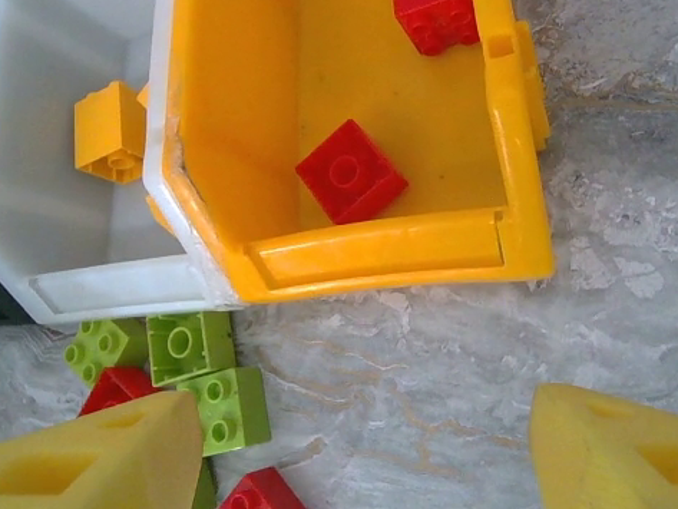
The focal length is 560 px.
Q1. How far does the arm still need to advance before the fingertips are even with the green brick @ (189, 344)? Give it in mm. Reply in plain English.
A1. About 131 millimetres, forward only.

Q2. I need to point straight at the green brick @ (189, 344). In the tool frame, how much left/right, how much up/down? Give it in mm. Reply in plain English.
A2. The alignment correction needed for the green brick @ (189, 344) in the end effector's frame is 77 millimetres to the left and 93 millimetres down.

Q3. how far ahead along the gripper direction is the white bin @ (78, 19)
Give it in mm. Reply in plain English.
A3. Roughly 249 millimetres ahead of the tips.

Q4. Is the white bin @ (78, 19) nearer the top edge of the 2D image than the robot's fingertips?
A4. Yes.

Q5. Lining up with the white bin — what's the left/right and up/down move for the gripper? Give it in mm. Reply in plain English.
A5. Correction is 154 millimetres to the left and 33 millimetres up.

